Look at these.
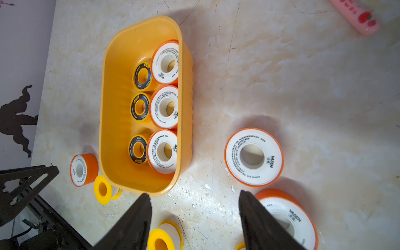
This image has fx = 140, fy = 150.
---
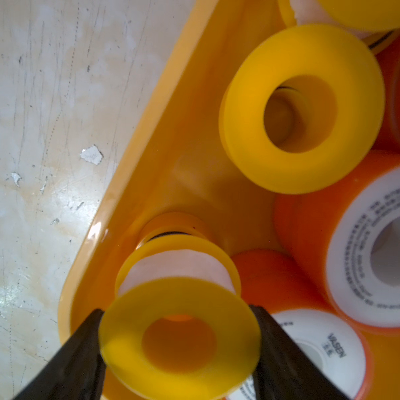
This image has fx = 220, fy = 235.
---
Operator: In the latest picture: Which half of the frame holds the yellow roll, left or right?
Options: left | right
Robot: right
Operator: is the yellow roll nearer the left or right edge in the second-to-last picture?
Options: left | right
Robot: left
